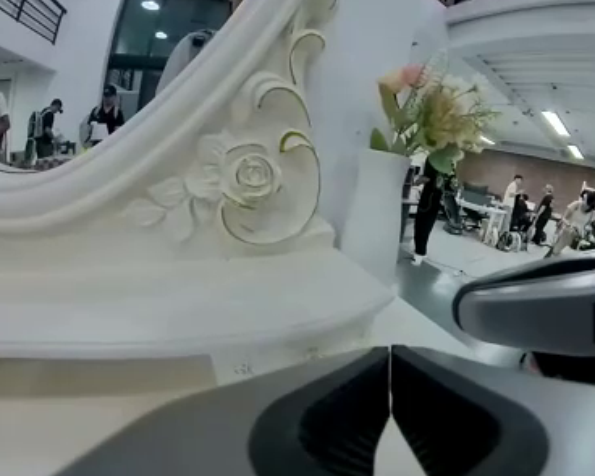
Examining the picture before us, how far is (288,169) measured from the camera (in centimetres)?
28.5

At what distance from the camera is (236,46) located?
20.4cm

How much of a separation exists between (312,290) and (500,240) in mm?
4853

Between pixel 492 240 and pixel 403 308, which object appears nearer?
pixel 403 308

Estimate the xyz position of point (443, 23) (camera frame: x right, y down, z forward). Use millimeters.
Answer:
(1296, -2248, 1668)

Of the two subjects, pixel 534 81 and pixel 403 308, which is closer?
pixel 403 308

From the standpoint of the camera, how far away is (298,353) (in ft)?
0.72

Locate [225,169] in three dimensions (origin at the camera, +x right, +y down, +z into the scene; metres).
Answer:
(-0.073, -0.067, 0.249)

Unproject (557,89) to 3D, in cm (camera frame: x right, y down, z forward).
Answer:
(305.4, -195.0, 157.7)

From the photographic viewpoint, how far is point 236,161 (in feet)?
0.81

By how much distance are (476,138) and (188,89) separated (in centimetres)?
31.5

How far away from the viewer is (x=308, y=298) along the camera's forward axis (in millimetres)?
230

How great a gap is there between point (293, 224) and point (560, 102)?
13.742ft

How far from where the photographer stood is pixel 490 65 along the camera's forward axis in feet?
6.45

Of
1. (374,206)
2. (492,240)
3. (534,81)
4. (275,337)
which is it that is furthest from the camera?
(492,240)

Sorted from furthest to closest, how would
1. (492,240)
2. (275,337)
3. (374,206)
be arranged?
(492,240) > (374,206) > (275,337)

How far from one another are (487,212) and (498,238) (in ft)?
1.82

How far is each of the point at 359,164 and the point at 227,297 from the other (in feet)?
0.75

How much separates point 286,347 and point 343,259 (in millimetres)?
141

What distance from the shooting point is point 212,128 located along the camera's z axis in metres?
0.24

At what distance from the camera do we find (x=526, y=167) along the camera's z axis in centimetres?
291.5

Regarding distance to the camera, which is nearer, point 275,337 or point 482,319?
point 482,319

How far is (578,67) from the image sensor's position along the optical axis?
1.04 meters
